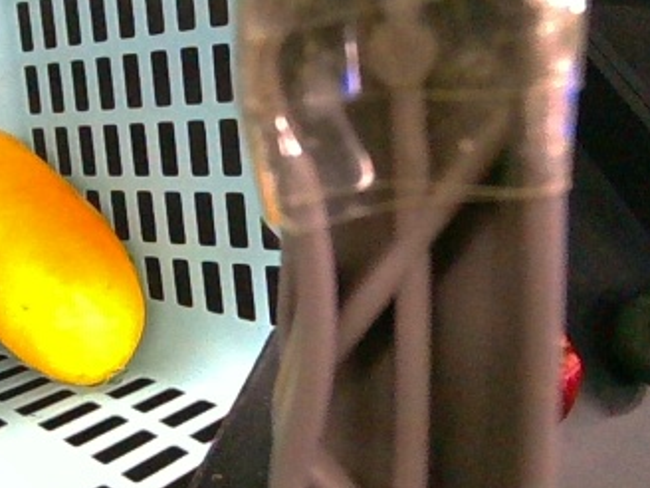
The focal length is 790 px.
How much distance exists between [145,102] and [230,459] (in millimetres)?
229

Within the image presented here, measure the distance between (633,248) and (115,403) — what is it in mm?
707

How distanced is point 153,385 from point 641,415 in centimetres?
55.5

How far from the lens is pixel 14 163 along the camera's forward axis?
29.0cm

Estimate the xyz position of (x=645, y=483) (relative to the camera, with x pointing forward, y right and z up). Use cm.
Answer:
(68.2, 25.8, -19.3)

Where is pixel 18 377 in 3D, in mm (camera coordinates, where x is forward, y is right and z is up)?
(288, -115, -50)

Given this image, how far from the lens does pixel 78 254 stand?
28.7cm

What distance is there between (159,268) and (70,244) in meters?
0.04

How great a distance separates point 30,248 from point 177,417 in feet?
0.26

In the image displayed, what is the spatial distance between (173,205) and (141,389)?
7.2 cm

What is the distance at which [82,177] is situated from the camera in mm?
313

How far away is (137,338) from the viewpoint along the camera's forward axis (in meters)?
0.30

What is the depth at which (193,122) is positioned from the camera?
27.8 centimetres

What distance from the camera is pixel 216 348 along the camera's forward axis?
301 mm

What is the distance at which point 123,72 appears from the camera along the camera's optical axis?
0.981 feet

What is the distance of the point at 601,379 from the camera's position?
0.73 metres

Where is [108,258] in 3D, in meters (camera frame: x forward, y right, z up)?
(0.296, -0.083, -0.006)

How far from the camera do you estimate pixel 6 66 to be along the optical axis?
12.34 inches
